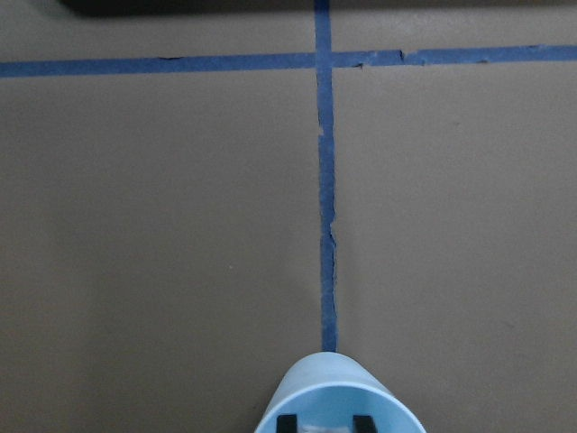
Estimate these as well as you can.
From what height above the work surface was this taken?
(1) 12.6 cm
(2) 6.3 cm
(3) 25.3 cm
3
